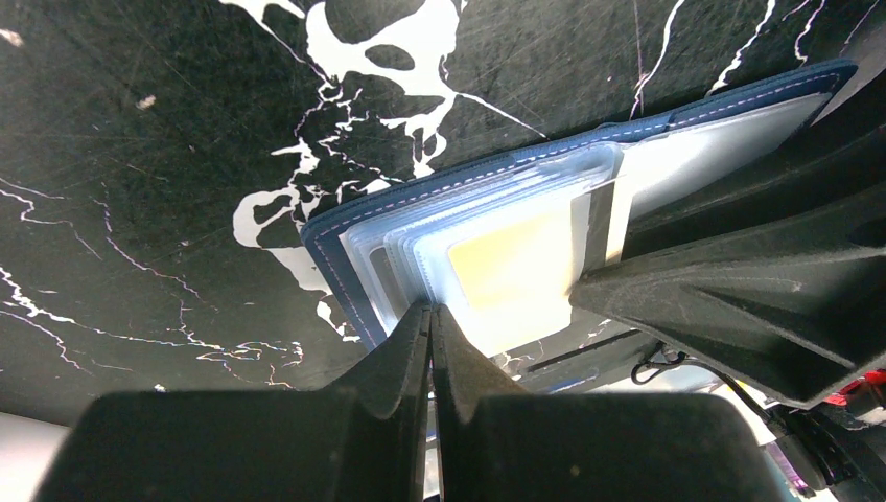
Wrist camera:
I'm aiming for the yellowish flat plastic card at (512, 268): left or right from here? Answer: right
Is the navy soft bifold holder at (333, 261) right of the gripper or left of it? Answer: left
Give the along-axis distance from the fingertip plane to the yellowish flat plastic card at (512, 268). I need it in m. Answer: 0.005
